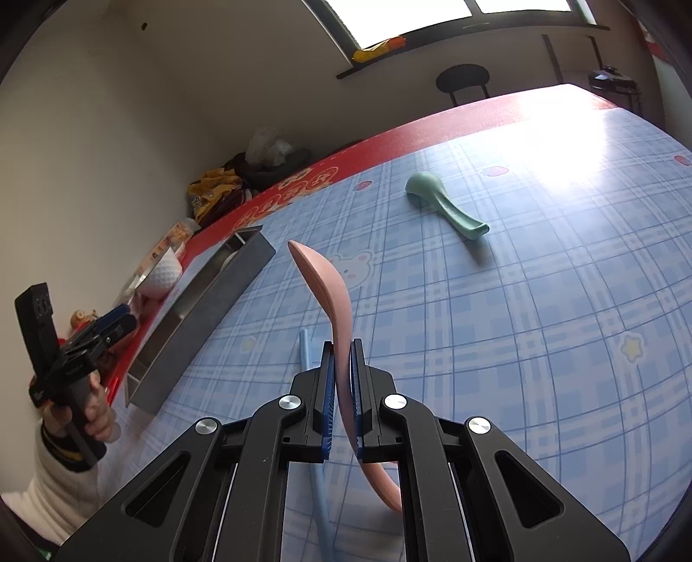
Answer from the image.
Is the point at x=126, y=185 or is the pink spoon at pixel x=322, y=281 the farther one from the camera?
Answer: point at x=126, y=185
What margin of depth does the point at x=555, y=176 have over the tabletop at pixel x=540, y=302 (centimeters)?
Answer: 4.9
If you stretched a string from the pink spoon at pixel x=322, y=281 straight to the tabletop at pixel x=540, y=302, how long would it be (centimeters)?
Answer: 11.9
Need the closer of the point at x=189, y=112 and the point at x=272, y=337 to the camera.
Answer: point at x=272, y=337
Can you tell me whether the point at x=289, y=218 or the point at x=455, y=400 is closer to the camera?
Answer: point at x=455, y=400
the depth at the point at x=137, y=370 (centimeters)?
Answer: 28.5
Distance, the point at x=272, y=337 to the point at x=555, y=176 (centimeters)?
Answer: 29.5
